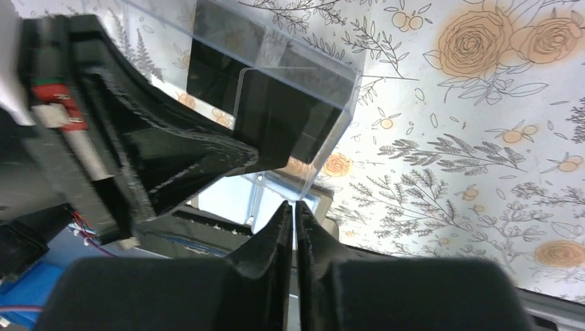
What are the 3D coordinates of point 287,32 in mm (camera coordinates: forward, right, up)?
(216, -6, 99)

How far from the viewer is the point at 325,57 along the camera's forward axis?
0.720 ft

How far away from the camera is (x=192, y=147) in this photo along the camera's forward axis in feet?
0.561

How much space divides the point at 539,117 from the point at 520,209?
3.52 inches

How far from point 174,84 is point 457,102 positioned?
23.8 centimetres

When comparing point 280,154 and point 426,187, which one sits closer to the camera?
point 280,154

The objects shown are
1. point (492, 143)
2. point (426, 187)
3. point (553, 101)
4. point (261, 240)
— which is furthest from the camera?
point (426, 187)

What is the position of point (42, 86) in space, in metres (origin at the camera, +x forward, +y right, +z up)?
(0.101, -0.086, 0.028)

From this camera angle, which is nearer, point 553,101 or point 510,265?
point 510,265

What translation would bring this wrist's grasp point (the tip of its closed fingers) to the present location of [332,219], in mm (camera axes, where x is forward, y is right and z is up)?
(181, 41, -38)

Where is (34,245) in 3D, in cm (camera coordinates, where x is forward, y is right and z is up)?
(43.6, -38.5, -11.3)

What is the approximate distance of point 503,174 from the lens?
237 mm

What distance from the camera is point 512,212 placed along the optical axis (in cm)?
25.7

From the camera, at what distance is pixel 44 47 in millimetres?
113

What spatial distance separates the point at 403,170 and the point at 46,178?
0.796 ft

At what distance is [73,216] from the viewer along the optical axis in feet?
1.599

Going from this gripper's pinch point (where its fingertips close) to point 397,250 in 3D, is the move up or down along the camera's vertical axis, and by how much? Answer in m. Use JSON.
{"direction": "down", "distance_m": 0.073}

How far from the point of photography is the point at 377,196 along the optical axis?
0.289 m

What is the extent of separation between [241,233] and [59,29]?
12.45 inches

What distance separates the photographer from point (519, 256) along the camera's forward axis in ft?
0.937

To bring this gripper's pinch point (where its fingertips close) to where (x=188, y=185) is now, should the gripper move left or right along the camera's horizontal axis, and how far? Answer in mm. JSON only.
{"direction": "left", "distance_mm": 67}

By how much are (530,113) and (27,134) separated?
0.275 m

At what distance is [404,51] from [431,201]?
14.2 cm

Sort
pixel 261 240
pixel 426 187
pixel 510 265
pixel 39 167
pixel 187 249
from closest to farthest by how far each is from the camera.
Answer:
pixel 510 265, pixel 261 240, pixel 39 167, pixel 426 187, pixel 187 249

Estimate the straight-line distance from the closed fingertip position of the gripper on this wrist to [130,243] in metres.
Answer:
0.091

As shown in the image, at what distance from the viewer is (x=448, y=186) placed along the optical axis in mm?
259

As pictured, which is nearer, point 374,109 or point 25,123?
point 25,123
